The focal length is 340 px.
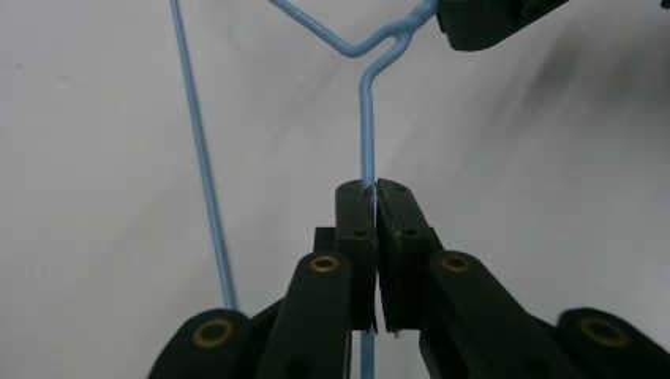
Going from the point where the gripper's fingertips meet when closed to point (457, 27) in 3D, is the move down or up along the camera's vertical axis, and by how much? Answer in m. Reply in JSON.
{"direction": "up", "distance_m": 0.051}

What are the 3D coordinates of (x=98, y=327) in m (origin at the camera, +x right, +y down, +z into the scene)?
(-0.104, 0.060, 0.149)

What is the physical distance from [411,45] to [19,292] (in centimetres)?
23.4

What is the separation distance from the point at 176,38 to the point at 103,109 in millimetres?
60

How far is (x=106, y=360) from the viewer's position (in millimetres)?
144

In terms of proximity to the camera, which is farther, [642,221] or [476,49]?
[642,221]

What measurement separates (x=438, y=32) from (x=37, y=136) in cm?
23.3

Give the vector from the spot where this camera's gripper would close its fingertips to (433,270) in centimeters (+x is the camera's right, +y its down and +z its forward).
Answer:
(0.9, 0.8, -5.0)

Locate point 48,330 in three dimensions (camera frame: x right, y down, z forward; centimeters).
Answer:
(-12.6, 6.2, 14.9)

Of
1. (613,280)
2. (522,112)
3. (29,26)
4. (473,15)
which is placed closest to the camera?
(473,15)

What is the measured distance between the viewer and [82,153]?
0.595ft

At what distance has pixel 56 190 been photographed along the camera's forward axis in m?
0.174

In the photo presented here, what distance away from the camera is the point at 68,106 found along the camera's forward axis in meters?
0.193

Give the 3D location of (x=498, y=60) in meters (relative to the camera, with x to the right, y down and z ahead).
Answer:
(0.092, -0.073, 0.192)

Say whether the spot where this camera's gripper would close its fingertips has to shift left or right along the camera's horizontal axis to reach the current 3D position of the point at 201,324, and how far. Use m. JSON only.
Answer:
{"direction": "left", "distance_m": 0.032}

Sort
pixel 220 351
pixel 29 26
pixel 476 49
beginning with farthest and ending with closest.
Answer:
1. pixel 29 26
2. pixel 476 49
3. pixel 220 351

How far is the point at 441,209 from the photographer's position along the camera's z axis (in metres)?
0.162

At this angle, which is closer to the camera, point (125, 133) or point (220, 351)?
point (220, 351)

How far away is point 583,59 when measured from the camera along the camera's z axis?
0.623 ft

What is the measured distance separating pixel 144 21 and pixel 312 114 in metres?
0.130

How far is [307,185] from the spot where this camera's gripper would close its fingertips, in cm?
6.1

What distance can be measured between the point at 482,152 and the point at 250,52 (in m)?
0.142

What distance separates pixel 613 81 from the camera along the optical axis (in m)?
0.184

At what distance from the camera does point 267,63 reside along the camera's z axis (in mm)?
198

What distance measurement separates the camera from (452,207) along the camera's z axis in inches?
6.39

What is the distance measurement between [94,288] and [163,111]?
96mm

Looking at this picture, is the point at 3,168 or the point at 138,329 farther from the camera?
the point at 3,168
